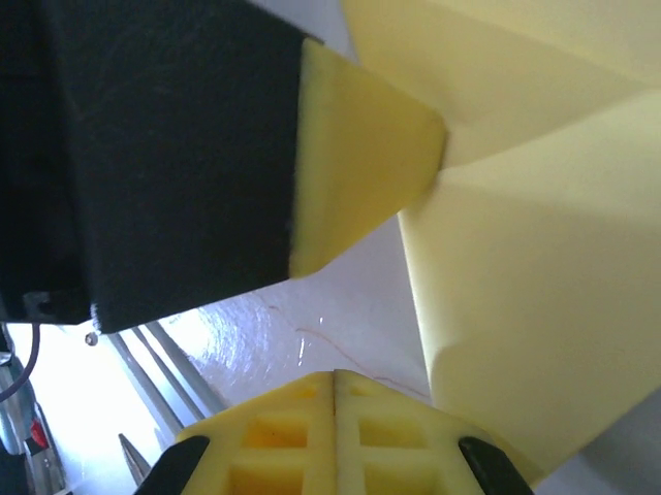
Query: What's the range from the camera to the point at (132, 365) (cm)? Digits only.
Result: 25.9
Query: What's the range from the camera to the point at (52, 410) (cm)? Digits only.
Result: 53.4
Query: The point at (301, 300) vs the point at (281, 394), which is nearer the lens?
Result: point at (281, 394)
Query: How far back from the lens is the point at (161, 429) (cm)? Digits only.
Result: 24.8
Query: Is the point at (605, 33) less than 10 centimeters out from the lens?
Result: Yes
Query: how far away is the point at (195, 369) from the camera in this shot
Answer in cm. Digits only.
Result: 19.7
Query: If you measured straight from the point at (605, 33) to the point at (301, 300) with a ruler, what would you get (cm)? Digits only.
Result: 9.7
